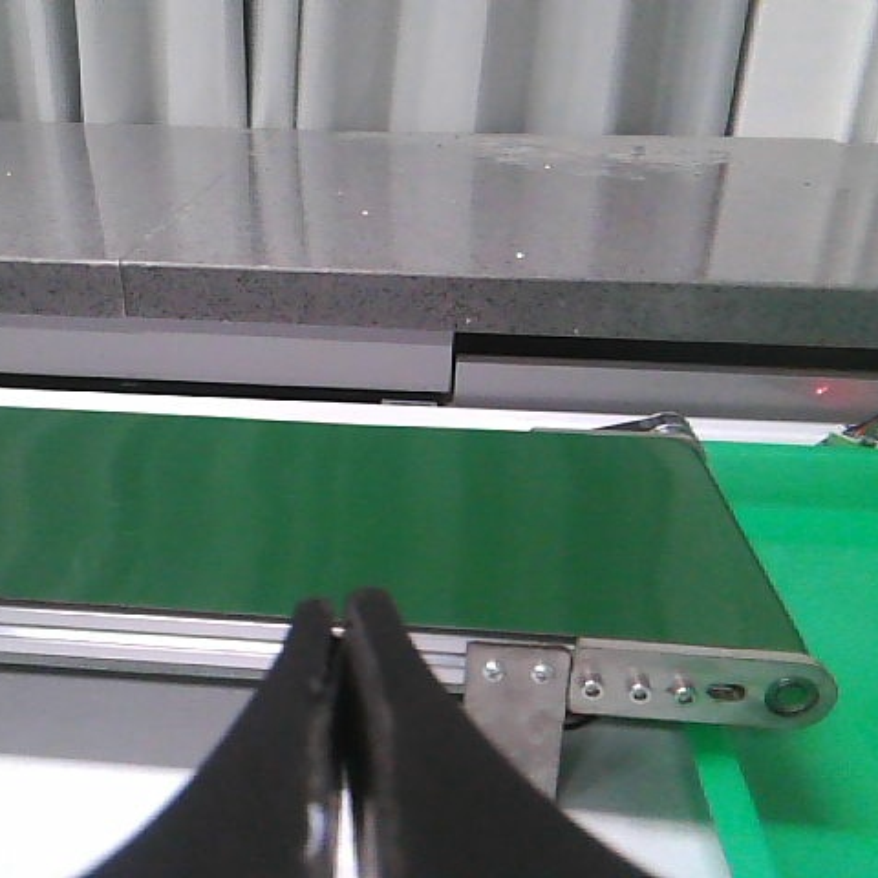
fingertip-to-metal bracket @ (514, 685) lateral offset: Right: 0.06 m
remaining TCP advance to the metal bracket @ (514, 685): 0.15 m
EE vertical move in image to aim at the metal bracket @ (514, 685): Down
